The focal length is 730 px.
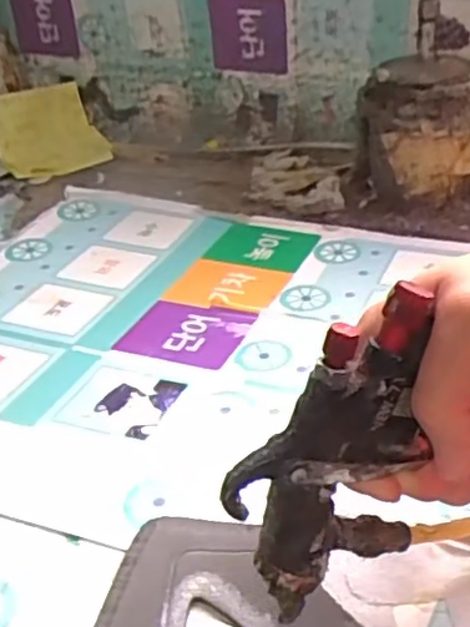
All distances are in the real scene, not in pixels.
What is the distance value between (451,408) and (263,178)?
1.805ft

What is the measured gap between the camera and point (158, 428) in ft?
1.49

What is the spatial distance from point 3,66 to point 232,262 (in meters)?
0.39

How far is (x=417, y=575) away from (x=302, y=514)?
96 millimetres

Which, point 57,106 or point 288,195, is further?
point 57,106

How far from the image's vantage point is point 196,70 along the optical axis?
847mm

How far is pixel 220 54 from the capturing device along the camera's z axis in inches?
32.48

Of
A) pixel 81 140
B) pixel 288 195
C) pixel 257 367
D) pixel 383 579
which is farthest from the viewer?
pixel 81 140

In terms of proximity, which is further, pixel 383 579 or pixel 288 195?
pixel 288 195

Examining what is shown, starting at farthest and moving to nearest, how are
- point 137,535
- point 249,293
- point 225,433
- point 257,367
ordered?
point 249,293 → point 257,367 → point 225,433 → point 137,535

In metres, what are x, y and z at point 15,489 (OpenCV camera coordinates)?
(-0.125, 0.101, 0.419)

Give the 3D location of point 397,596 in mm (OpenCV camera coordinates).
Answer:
(76, 134, 328)

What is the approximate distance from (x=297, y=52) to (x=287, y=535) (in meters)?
0.62

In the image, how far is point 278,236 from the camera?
0.67m

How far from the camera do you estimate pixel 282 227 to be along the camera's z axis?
2.254 feet

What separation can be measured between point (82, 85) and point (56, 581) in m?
0.68

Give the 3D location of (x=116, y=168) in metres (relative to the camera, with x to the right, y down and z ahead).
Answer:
(-0.129, -0.155, 0.849)

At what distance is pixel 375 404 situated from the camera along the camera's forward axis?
0.27 m

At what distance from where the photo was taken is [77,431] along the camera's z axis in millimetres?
462

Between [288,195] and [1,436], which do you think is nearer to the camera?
[1,436]

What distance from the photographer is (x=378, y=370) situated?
263 mm

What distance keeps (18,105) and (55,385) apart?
47.2 cm

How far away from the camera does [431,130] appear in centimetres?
63.8
